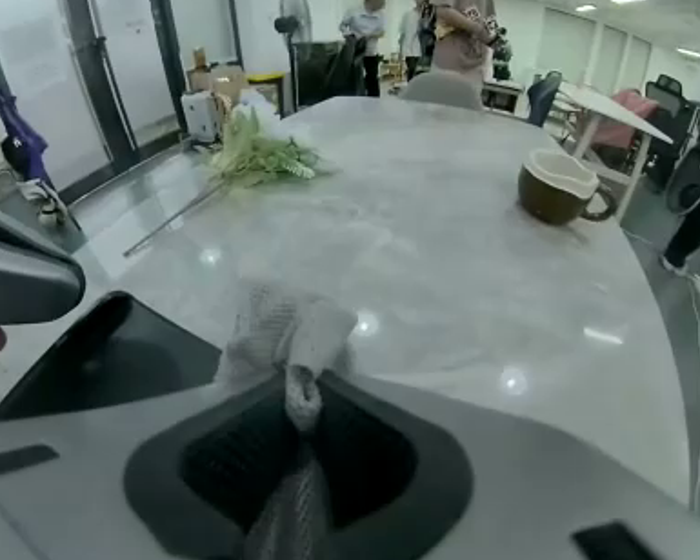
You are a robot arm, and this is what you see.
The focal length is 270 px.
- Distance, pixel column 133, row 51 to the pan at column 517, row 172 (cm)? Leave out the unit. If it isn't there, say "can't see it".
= can't see it
- the depth at the grey cloth at column 288, row 335 (cm)? Leave out the unit. If it isn't there, say "can't see it".
= 10.9
- Camera-wise, pixel column 500, row 235 or pixel column 530, row 380, which is closer?
= pixel column 530, row 380
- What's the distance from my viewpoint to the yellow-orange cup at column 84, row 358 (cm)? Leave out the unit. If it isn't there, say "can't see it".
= can't see it
- Range to pixel column 266, row 391 (cm)? Leave out the unit.
= 8.8
